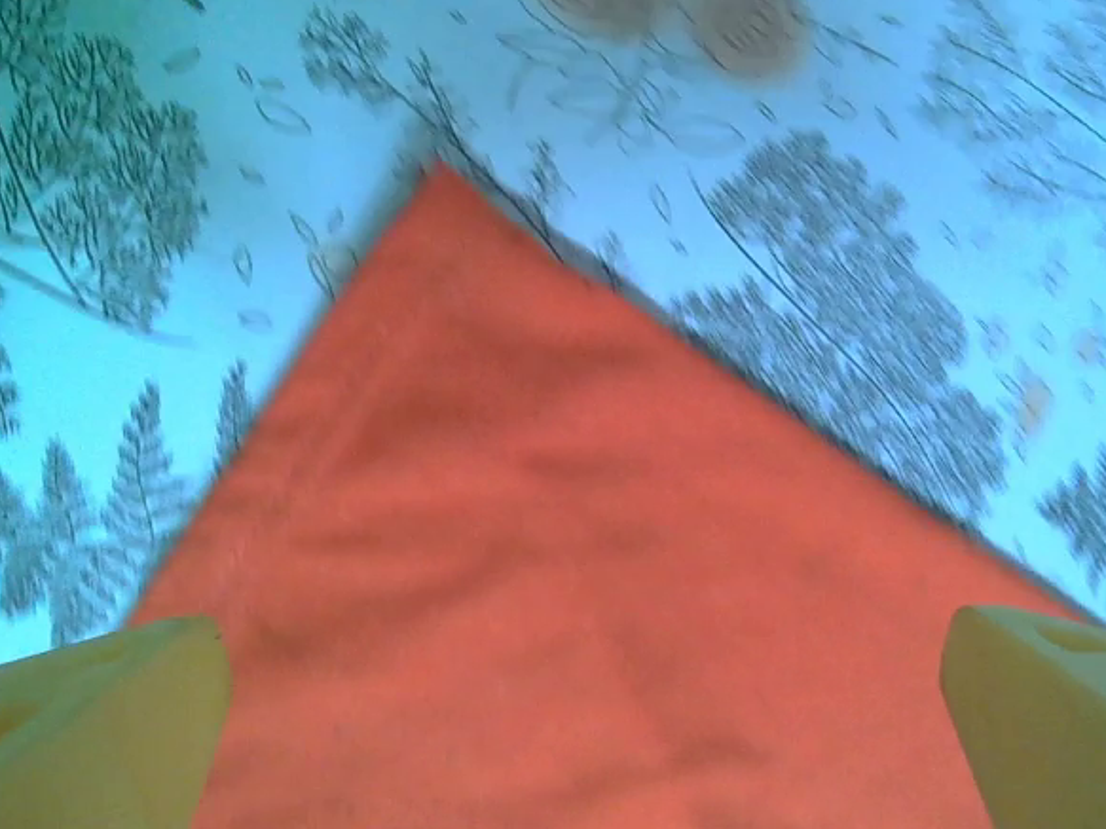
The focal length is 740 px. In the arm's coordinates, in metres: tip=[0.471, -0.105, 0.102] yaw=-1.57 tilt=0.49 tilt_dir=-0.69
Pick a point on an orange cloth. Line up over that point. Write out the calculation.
Orange cloth: pixel (532, 577)
Spot straight below the gripper: (465, 494)
Gap right in the image ≈ 0.016 m
Gap up in the image ≈ -0.022 m
Image right, in the arm's axes = (cos(yaw), sin(yaw)) = (cos(-1.57), sin(-1.57)) = (0.001, -1.000)
Image up, in the arm's axes = (-sin(yaw), cos(yaw)) = (1.000, 0.001)
Move = gap right × image right + gap up × image up = 0.016 × (0.001, -1.000) + (-0.022) × (1.000, 0.001) = (-0.022, -0.016) m
Goal = tip + move = (0.471, -0.105) + (-0.022, -0.016) = (0.449, -0.121) m
Length of the move = √((-0.022)² + (-0.016)²) = 0.027 m
Lined up before moving (within 0.02 m)? 0.027 ≥ 0.02, so no
